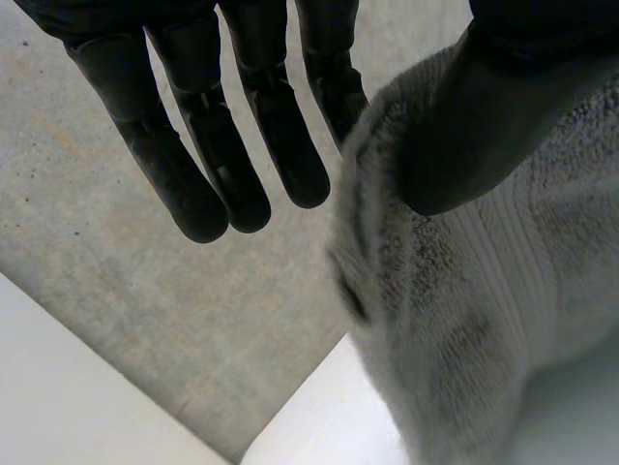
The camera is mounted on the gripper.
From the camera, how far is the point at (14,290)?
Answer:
60.1cm
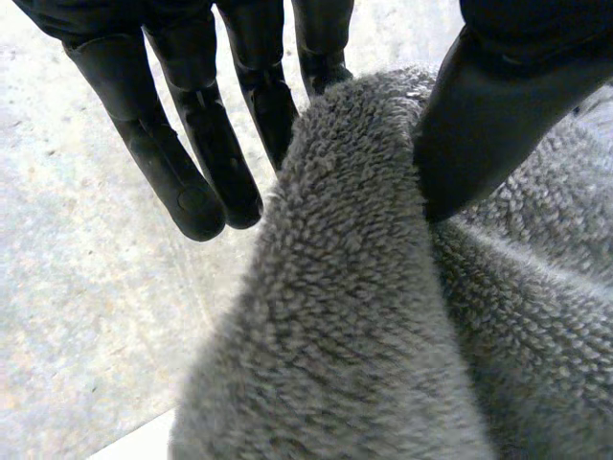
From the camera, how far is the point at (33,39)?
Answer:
58.9cm
